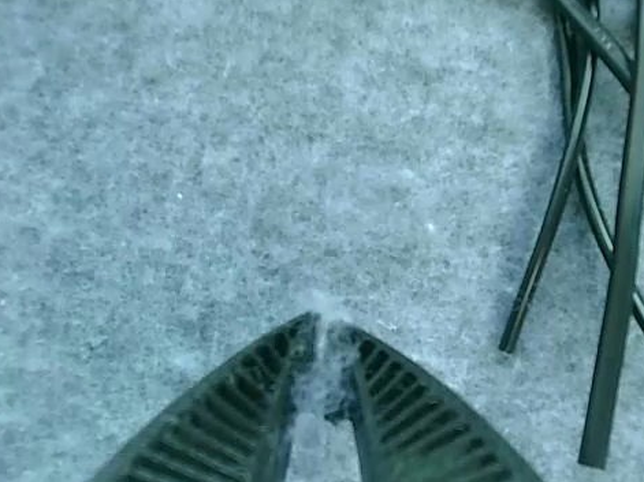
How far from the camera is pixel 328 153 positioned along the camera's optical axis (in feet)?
0.498

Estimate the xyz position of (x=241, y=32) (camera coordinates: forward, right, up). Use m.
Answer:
(0.158, -0.020, 0.053)

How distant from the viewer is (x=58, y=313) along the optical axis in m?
0.152

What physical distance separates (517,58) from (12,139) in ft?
0.418

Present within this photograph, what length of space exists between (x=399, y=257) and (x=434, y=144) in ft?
0.097

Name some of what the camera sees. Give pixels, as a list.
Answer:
- thin black cables (624, 239)

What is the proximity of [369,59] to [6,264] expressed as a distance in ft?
0.332

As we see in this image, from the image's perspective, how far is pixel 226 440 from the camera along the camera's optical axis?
9.4 cm

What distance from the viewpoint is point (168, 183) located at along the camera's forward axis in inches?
6.07

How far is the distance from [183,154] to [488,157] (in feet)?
0.247

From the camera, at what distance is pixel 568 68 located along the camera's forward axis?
5.77 inches

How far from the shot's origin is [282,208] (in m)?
0.151

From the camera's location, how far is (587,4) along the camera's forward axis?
14.8cm

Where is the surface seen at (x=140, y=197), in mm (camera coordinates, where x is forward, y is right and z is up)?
(154, -44, 11)

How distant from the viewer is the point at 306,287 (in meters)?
0.148
